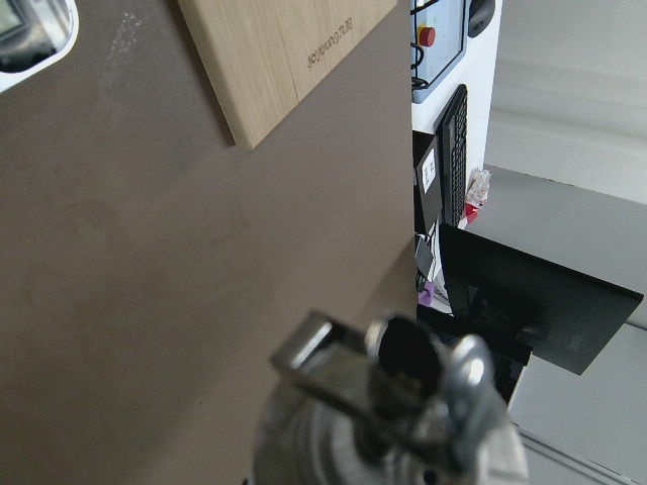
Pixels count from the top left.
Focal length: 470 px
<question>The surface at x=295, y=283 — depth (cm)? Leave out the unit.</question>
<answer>51.3</answer>
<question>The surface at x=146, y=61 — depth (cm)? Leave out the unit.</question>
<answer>27.4</answer>
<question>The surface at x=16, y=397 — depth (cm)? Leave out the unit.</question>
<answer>27.4</answer>
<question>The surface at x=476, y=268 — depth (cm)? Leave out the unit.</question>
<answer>85.9</answer>
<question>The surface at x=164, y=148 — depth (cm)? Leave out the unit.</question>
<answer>30.6</answer>
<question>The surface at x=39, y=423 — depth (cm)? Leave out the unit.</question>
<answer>29.4</answer>
